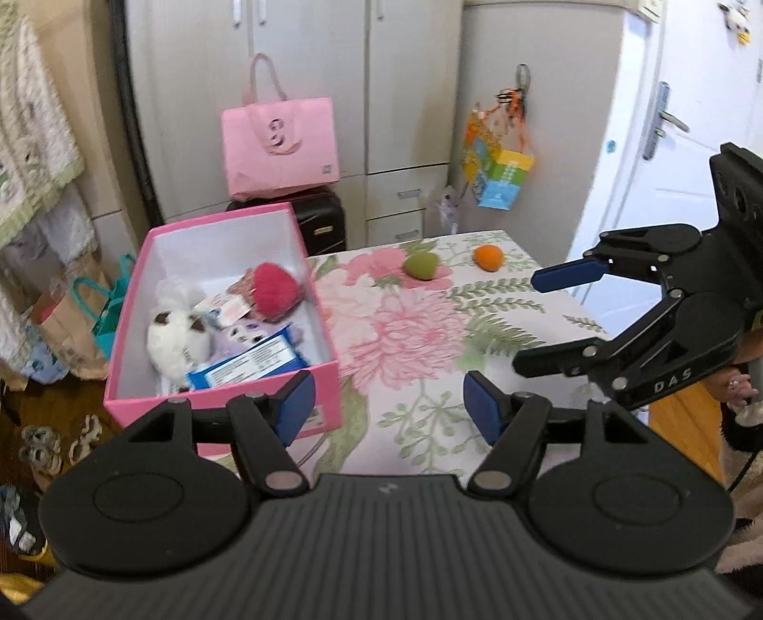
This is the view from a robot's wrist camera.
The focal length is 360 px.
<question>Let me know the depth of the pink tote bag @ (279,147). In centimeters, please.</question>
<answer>Roughly 88.0 centimeters from the viewpoint.</answer>
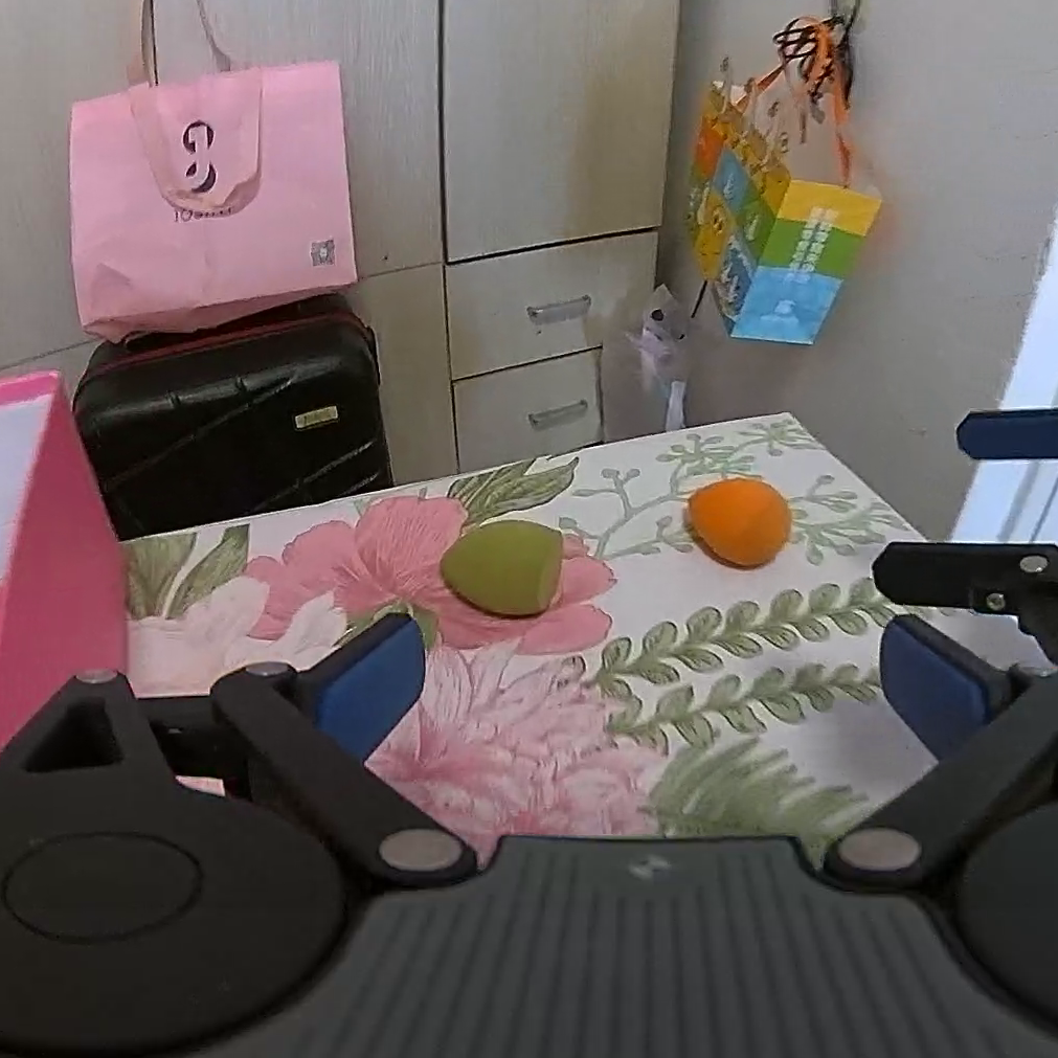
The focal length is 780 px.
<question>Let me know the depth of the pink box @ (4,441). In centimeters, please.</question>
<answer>Roughly 25.0 centimeters from the viewpoint.</answer>
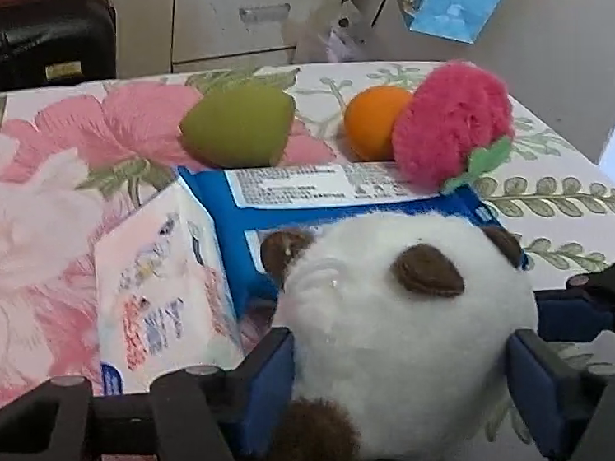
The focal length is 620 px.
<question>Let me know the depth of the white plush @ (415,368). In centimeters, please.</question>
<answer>Roughly 13.7 centimeters from the viewpoint.</answer>
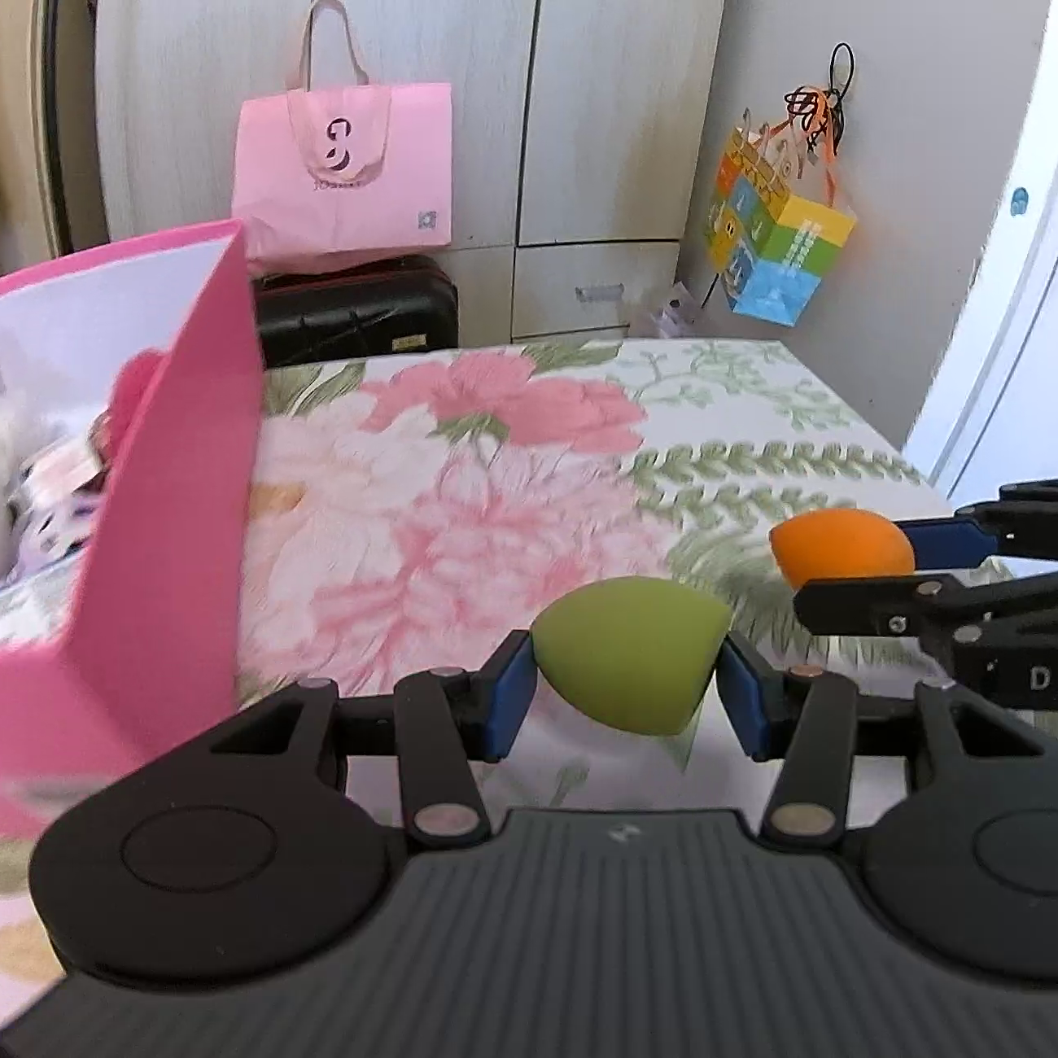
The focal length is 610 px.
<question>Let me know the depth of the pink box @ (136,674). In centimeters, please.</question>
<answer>Roughly 10.3 centimeters from the viewpoint.</answer>
